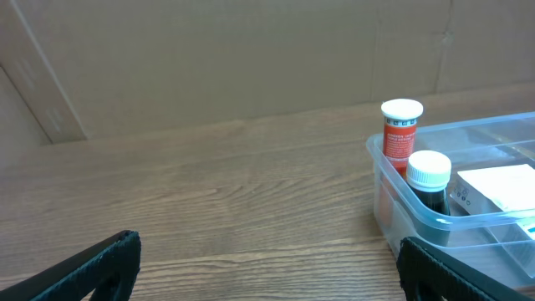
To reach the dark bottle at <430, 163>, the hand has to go right.
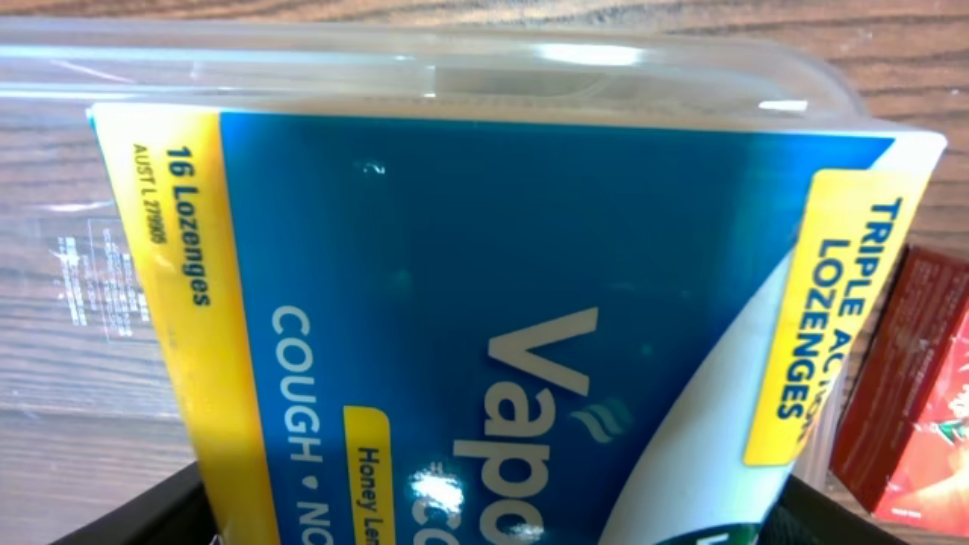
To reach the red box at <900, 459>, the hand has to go right.
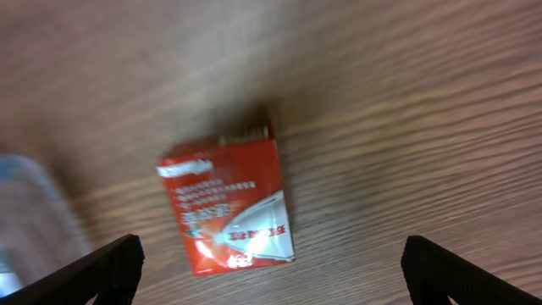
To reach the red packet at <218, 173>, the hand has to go left.
